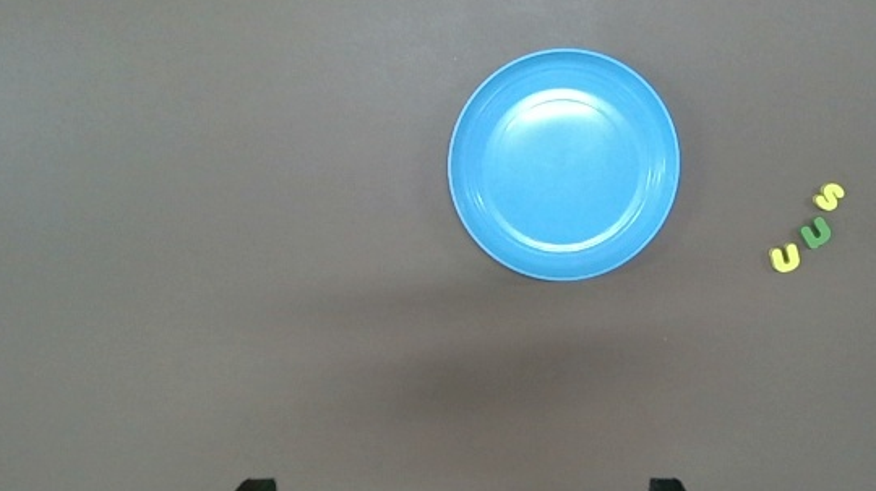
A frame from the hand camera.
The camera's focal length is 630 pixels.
Would the blue plate at (x=565, y=164) make it through a 90 mm-wide passage? Format: JSON
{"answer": false}
How far does the camera sit from the blue plate at (x=565, y=164), in mm? Format: JSON
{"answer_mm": 554}
